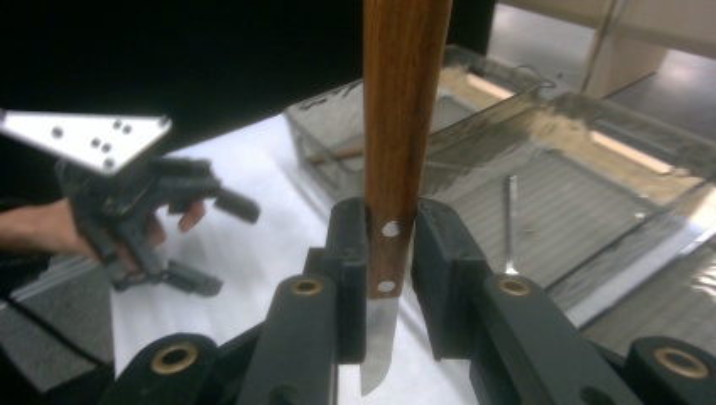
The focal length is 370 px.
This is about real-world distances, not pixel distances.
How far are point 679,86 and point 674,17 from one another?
67.3 centimetres

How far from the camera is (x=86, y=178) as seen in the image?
25.4 centimetres

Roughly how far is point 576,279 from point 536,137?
23.7cm

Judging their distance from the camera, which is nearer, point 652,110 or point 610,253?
point 610,253

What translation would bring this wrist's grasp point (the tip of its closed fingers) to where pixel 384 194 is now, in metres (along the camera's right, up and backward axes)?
(-0.002, 0.008, 0.025)

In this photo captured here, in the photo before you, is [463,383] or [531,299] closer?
[531,299]

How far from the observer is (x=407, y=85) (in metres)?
0.070

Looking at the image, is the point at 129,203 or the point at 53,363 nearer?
the point at 129,203

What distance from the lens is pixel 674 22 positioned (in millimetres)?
1300

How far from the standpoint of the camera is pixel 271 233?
0.387m

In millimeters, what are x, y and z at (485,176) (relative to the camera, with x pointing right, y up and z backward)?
(142, 29, -406)

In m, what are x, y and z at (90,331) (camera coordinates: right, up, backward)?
(-0.827, -0.400, -1.128)

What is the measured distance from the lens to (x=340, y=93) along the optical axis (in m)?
0.450

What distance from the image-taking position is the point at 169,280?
0.889 ft

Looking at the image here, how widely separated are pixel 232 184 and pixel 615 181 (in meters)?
0.433

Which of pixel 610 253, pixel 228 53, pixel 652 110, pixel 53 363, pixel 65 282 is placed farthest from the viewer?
pixel 652 110

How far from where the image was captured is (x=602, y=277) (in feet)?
0.940

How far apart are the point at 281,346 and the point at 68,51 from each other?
589 mm

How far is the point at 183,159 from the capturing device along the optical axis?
1.042 feet

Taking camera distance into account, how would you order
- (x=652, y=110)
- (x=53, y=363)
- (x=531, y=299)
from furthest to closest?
(x=652, y=110)
(x=53, y=363)
(x=531, y=299)

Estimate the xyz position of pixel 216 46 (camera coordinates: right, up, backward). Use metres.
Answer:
(-0.212, 0.236, -0.551)

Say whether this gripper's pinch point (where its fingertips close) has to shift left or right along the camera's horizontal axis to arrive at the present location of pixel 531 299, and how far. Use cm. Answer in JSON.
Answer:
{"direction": "right", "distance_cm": 2.2}

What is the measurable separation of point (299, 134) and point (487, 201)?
0.700ft

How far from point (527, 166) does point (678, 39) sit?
4.666ft

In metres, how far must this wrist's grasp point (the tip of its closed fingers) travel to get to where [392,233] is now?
0.018

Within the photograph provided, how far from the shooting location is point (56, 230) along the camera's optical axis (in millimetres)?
276

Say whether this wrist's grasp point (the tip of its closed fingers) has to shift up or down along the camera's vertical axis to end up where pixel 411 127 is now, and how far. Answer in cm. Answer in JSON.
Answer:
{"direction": "up", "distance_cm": 2.2}
